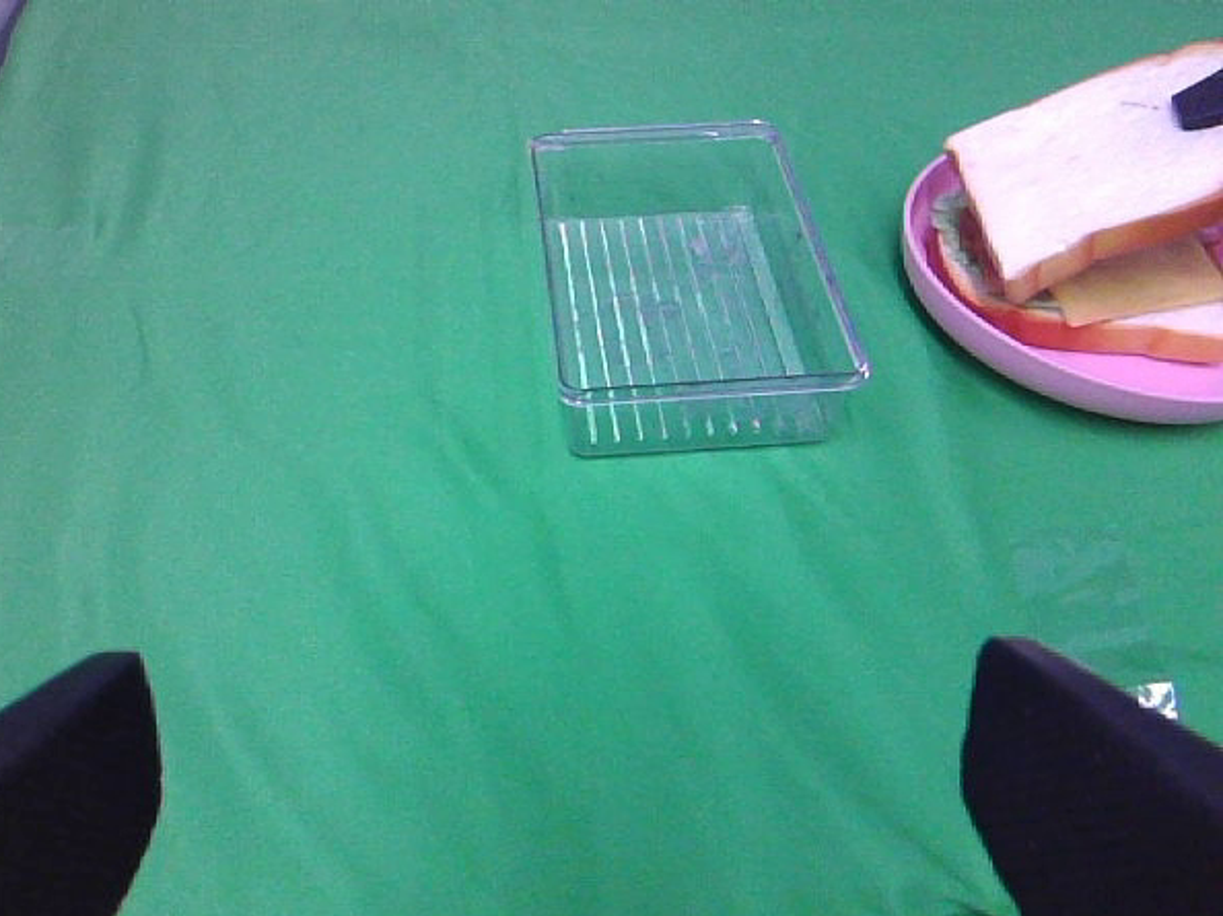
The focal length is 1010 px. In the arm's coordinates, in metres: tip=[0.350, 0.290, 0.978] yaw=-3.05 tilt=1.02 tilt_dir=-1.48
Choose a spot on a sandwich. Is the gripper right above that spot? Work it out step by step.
Sandwich: at (1079, 235)
Spot straight below the gripper: below the picture
Offset right in the picture: about 0.241 m
Offset up in the picture: about 0.313 m
Picture right, in the arm's axes = (cos(yaw), sin(yaw)) = (cos(-3.05), sin(-3.05)) = (-0.996, -0.091)
Picture up, in the arm's axes = (-sin(yaw), cos(yaw)) = (0.091, -0.996)
Move = offset right * picture right + offset up * picture up = 0.241 * (-0.996, -0.091) + 0.313 * (0.091, -0.996) = (-0.212, -0.334) m
Goal = tip + move = (0.350, 0.290) + (-0.212, -0.334) = (0.138, -0.044) m
Length of the move = sqrt((-0.212)^2 + (-0.334)^2) = 0.396 m
Lined up (within 0.02 m)? 0.396 >= 0.02, so no
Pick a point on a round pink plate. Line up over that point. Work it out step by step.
Round pink plate: at (1143, 390)
Spot straight below the gripper: below the picture
Offset right in the picture: about 0.263 m
Offset up in the picture: about 0.249 m
Picture right, in the arm's axes = (cos(yaw), sin(yaw)) = (cos(-3.05), sin(-3.05)) = (-0.996, -0.091)
Picture up, in the arm's axes = (-sin(yaw), cos(yaw)) = (0.091, -0.996)
Move = offset right * picture right + offset up * picture up = 0.263 * (-0.996, -0.091) + 0.249 * (0.091, -0.996) = (-0.239, -0.272) m
Goal = tip + move = (0.350, 0.290) + (-0.239, -0.272) = (0.111, 0.018) m
Length of the move = sqrt((-0.239)^2 + (-0.272)^2) = 0.362 m
Lined up to begin with (within 0.02 m)? 0.362 >= 0.02, so no
